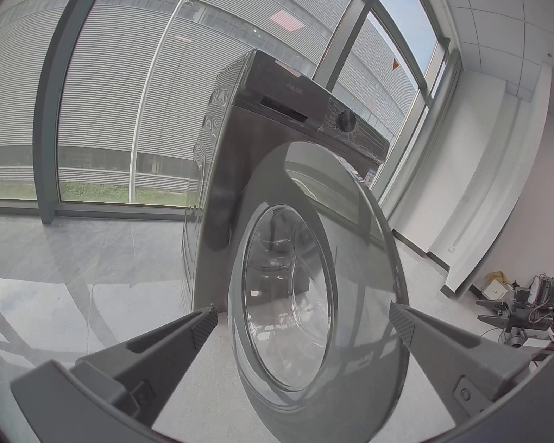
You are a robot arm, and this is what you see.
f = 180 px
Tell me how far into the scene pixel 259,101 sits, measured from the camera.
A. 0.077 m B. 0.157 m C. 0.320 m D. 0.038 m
C. 0.320 m
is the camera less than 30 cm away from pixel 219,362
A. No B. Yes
A. No
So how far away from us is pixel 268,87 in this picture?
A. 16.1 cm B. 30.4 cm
B. 30.4 cm
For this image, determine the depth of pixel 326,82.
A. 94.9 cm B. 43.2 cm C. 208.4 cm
A. 94.9 cm
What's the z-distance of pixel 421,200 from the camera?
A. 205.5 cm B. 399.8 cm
A. 205.5 cm
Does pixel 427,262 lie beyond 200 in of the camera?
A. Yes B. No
B. No
